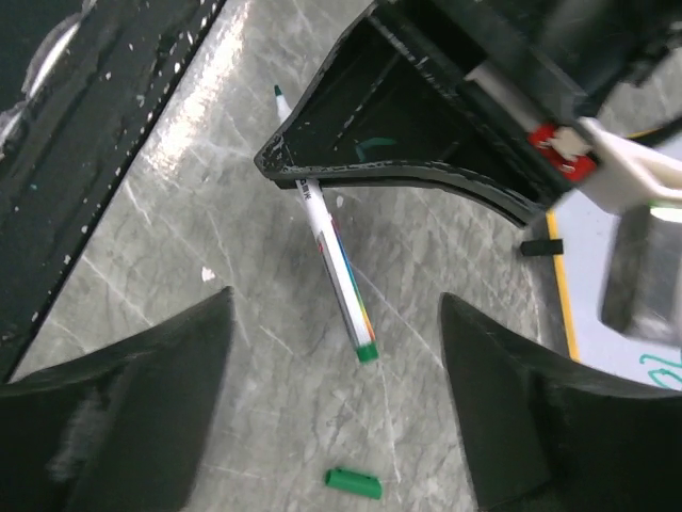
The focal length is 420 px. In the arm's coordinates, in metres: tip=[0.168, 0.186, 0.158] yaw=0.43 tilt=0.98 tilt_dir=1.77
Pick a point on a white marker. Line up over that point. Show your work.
White marker: pixel (325, 234)
Going straight down, the gripper lands at: (274, 294)
Offset right in the image: about 0.006 m
Offset up in the image: about 0.029 m
Image right, in the arm's axes = (cos(yaw), sin(yaw)) = (cos(0.43), sin(0.43)) = (0.909, 0.417)
Image up, in the arm's axes = (-sin(yaw), cos(yaw)) = (-0.417, 0.909)
Move = offset right * image right + offset up * image up = 0.006 * (0.909, 0.417) + 0.029 * (-0.417, 0.909) = (-0.007, 0.029) m
Goal = tip + move = (0.168, 0.186) + (-0.007, 0.029) = (0.161, 0.215) m
Length of the move = sqrt((-0.007)^2 + 0.029^2) = 0.030 m
Lined up before the move (within 0.02 m)? 0.030 >= 0.02, so no
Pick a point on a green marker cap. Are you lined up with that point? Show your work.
Green marker cap: pixel (339, 479)
Going straight down, the gripper lands at: (274, 294)
Offset right in the image: about 0.046 m
Offset up in the image: about -0.130 m
Image right, in the arm's axes = (cos(yaw), sin(yaw)) = (cos(0.43), sin(0.43)) = (0.909, 0.417)
Image up, in the arm's axes = (-sin(yaw), cos(yaw)) = (-0.417, 0.909)
Move = offset right * image right + offset up * image up = 0.046 * (0.909, 0.417) + (-0.130) * (-0.417, 0.909) = (0.096, -0.099) m
Goal = tip + move = (0.168, 0.186) + (0.096, -0.099) = (0.264, 0.087) m
Length of the move = sqrt(0.096^2 + (-0.099)^2) = 0.138 m
Lined up (within 0.02 m)? 0.138 >= 0.02, so no
